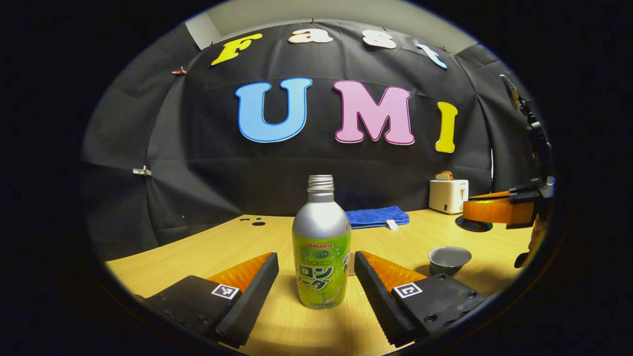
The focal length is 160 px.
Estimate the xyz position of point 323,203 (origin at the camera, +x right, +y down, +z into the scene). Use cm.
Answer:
(0.7, 2.7, 14.9)

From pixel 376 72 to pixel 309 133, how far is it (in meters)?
0.462

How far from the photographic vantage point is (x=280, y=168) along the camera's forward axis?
62.4 cm

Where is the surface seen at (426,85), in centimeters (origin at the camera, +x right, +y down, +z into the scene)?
(55.7, -53.4, 52.4)

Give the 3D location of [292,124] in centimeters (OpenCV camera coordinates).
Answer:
(-9.2, -23.4, 57.6)

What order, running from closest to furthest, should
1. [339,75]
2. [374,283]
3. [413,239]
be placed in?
[374,283], [413,239], [339,75]

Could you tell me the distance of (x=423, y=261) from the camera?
0.739ft

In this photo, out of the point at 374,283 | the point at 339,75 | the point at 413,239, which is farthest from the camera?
the point at 339,75

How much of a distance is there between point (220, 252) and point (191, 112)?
73.6 cm

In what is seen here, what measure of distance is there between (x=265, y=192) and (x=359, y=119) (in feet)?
1.689

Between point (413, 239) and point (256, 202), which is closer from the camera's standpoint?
point (413, 239)

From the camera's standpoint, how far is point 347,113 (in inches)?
22.17

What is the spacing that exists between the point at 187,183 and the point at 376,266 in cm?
80.6

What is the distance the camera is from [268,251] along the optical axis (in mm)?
337

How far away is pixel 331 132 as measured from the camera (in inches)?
23.14

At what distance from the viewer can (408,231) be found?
0.416 m

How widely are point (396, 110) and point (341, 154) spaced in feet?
1.087

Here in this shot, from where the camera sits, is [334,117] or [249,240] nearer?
[249,240]

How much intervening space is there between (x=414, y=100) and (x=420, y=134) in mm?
187

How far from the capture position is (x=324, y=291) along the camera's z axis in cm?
12.8

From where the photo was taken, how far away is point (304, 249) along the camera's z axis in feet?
0.441

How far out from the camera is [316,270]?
0.424 ft

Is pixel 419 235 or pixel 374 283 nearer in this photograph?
pixel 374 283
